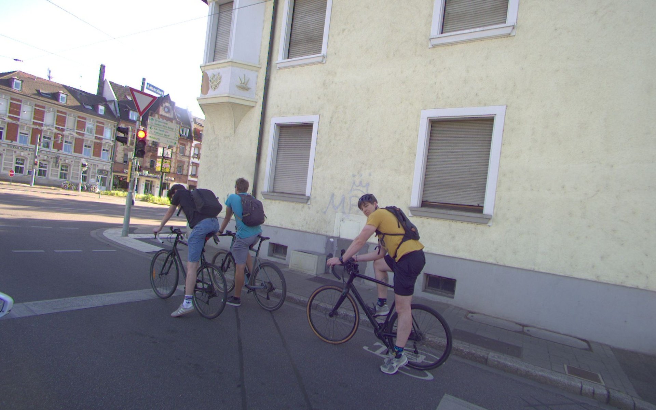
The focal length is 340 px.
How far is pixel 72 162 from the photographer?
49877 mm

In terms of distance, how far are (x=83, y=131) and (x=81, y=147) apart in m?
2.34

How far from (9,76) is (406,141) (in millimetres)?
61499

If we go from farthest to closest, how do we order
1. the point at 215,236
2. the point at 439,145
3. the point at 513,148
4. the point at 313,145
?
the point at 313,145 → the point at 439,145 → the point at 513,148 → the point at 215,236

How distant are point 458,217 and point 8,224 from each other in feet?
39.4

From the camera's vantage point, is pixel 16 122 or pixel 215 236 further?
pixel 16 122

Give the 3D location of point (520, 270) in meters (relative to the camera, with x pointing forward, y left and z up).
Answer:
(5.74, -3.25, -0.92)

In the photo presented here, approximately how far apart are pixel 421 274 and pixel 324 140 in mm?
5141

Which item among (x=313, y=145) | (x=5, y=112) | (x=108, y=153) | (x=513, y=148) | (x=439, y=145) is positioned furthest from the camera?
(x=108, y=153)

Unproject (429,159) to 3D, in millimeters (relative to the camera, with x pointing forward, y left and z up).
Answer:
(6838, -2024, 1075)

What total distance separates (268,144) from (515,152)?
5800mm

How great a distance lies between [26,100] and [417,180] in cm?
5829

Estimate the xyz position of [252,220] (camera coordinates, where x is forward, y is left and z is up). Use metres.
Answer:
(4.94, 1.13, -0.08)

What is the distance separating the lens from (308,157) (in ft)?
27.7

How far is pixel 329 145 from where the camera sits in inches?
312

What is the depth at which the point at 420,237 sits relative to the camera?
12.1ft

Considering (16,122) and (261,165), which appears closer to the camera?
(261,165)

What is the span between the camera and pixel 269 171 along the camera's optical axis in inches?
350

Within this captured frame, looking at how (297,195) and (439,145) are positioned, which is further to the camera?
(297,195)

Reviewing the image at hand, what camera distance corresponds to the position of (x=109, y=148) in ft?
177

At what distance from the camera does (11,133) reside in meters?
43.8

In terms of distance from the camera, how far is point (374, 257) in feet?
13.2

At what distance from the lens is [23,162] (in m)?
45.6
